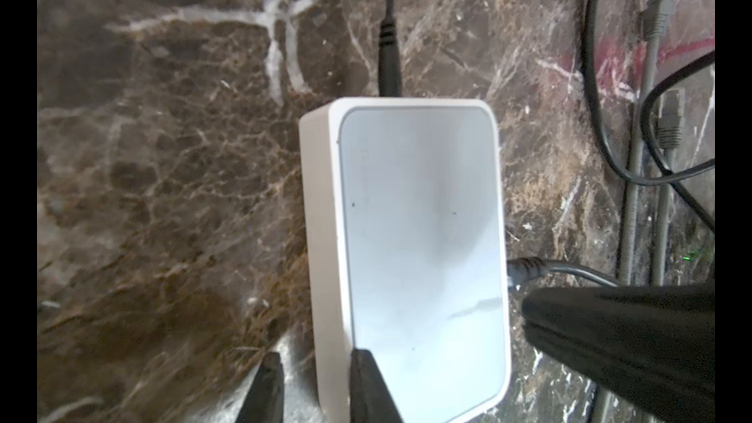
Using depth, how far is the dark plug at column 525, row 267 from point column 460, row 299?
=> around 0.081 m
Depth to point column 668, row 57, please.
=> around 0.309 m
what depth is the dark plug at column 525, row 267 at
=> around 0.189 m
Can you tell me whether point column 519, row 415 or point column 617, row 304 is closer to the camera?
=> point column 617, row 304
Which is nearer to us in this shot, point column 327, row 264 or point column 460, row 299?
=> point column 327, row 264
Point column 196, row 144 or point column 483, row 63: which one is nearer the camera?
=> point column 196, row 144
